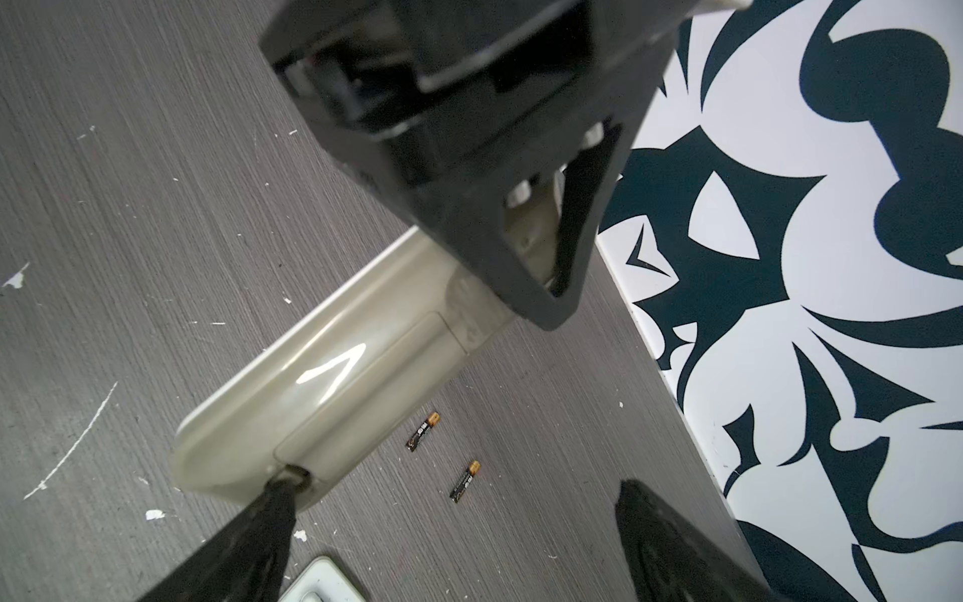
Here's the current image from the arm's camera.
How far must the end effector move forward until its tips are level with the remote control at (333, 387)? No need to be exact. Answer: Something like 1 centimeter.
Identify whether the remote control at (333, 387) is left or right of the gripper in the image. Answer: Left for the remote control at (333, 387).
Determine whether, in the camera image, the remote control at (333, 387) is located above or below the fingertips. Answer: In the camera image, the remote control at (333, 387) is above the fingertips.
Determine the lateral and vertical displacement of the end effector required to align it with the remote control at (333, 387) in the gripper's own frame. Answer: Shift 1.3 inches to the left and 1.1 inches up.
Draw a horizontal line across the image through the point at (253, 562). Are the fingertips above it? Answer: Yes.
